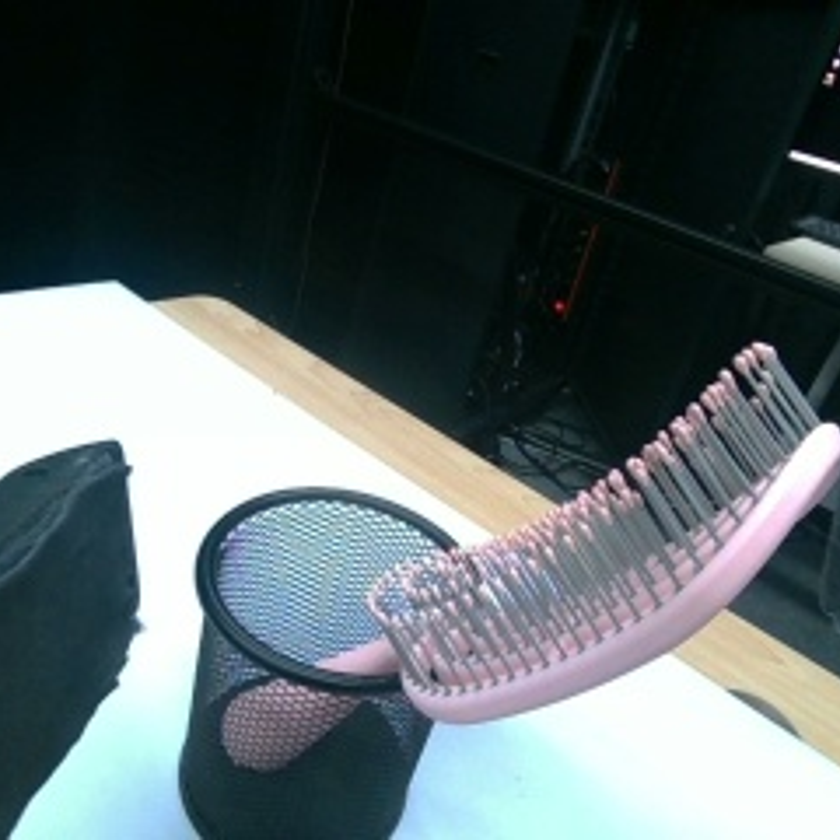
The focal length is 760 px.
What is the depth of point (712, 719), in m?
0.36
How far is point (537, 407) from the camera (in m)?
2.05
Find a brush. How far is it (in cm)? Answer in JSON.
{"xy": [523, 617], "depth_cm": 16.2}
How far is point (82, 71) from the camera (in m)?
1.17
